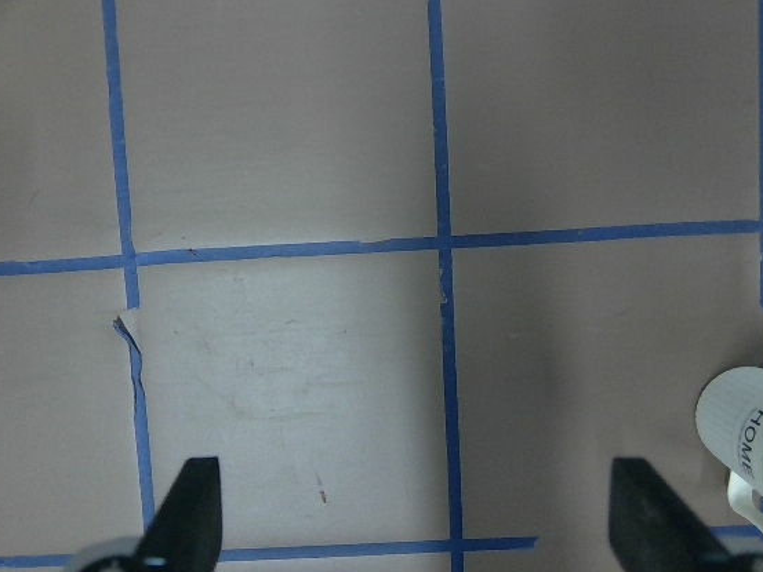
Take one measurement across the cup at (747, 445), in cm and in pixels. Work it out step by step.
True span ≈ 12.0 cm
Edges: (747, 367), (747, 518)
Apparent span = 518 - 367 = 151 px
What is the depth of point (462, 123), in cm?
47.5
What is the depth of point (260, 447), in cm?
49.7
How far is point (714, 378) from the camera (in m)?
0.488
